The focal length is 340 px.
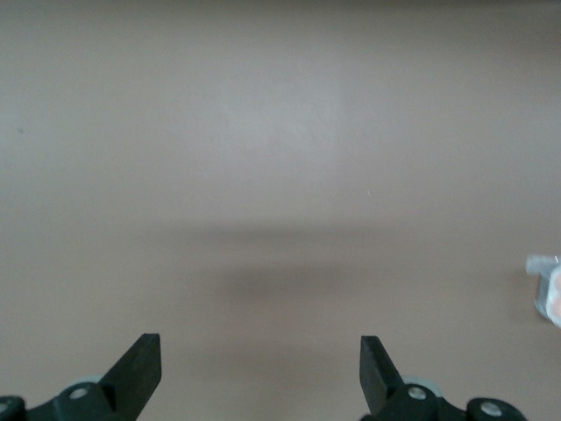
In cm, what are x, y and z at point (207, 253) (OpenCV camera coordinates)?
(-13.1, 6.9, 58.9)

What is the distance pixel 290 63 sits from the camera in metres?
0.547

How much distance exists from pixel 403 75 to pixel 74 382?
2.600 ft

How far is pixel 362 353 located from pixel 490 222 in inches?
21.43

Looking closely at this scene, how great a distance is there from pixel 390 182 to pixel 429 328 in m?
0.273

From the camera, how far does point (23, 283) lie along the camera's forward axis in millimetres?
595

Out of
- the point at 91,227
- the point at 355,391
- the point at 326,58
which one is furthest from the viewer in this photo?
the point at 355,391

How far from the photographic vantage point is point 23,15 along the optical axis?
53.6 centimetres

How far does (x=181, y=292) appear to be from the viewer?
0.598 metres

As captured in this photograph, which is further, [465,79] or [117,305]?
[117,305]

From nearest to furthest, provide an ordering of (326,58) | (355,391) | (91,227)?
(326,58)
(91,227)
(355,391)

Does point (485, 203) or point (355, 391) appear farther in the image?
point (355, 391)

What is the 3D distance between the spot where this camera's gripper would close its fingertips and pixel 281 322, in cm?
46.0

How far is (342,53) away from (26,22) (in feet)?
1.656

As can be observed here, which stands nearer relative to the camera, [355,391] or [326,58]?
[326,58]

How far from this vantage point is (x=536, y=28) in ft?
1.770

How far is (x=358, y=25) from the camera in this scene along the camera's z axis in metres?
0.539

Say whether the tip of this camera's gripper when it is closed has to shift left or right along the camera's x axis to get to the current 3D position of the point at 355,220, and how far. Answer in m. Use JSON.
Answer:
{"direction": "right", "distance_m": 0.134}

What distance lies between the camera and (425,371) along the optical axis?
61.8 centimetres

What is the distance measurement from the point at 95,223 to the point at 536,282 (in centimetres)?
77.8

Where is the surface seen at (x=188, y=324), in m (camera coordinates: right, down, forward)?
(-0.170, 0.198, 0.606)

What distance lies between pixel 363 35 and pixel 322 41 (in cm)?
6.7

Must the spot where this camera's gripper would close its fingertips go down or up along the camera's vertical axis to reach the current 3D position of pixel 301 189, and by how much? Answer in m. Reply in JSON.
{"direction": "up", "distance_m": 0.105}

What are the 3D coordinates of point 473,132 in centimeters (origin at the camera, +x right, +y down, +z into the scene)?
(31.8, -13.6, 56.2)

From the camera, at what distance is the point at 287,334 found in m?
0.608

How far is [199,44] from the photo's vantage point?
1.780 ft

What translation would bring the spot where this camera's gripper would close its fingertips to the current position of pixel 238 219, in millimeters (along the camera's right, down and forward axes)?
(-65, -53, 416)
